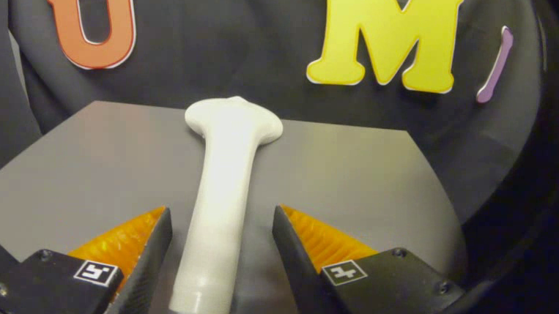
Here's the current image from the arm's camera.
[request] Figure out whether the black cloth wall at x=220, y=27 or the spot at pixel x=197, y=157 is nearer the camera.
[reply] The spot at pixel x=197, y=157
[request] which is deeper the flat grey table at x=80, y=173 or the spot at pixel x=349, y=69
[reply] The spot at pixel x=349, y=69
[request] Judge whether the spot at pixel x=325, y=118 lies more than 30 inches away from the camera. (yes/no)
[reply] No
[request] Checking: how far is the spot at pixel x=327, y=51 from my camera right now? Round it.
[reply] Around 15 inches
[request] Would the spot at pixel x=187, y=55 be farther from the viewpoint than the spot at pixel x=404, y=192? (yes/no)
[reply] Yes
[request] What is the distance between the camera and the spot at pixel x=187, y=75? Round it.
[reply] Around 17 inches
